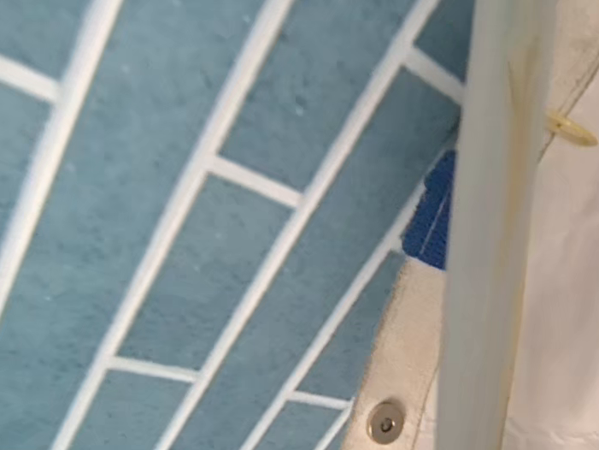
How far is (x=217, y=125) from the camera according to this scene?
7.83 inches

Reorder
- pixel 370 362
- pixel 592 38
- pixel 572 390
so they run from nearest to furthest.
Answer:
pixel 592 38 → pixel 370 362 → pixel 572 390

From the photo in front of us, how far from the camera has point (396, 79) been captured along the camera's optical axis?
0.668 feet

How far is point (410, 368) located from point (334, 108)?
0.293 feet

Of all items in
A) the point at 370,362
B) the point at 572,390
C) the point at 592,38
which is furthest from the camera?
the point at 572,390

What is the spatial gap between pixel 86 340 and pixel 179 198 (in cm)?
6.6

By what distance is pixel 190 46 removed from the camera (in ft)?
0.607

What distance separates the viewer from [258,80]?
194 mm

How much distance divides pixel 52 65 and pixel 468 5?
0.127m

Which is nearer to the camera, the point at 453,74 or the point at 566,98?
the point at 566,98

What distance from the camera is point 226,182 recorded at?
0.209 metres

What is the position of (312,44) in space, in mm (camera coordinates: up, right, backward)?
(52, 6, -192)

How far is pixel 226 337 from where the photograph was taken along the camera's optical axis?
0.246m

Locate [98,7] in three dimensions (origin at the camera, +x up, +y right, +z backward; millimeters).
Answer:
(52, -51, -175)

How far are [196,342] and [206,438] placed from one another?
2.33 inches

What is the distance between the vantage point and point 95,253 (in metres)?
0.213

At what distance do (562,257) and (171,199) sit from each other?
0.142m

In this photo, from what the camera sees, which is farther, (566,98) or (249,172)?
(249,172)

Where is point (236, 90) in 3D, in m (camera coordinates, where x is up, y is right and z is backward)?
(0.038, -0.017, -0.194)

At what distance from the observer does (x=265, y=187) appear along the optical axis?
0.214 m

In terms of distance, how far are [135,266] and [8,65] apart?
0.070 meters

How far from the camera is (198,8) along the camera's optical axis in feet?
0.591
